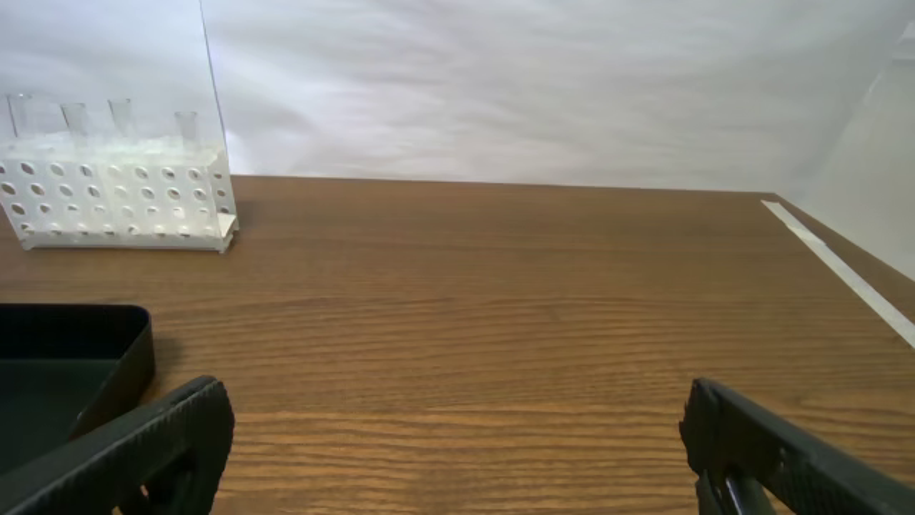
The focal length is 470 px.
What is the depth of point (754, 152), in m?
0.659
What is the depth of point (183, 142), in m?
0.431
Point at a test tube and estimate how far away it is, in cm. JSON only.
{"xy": [186, 116], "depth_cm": 54.1}
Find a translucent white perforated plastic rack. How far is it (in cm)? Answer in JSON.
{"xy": [116, 193], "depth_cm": 40.6}
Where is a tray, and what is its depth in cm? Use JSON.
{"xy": [77, 362], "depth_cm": 31.3}
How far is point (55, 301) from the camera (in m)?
0.368
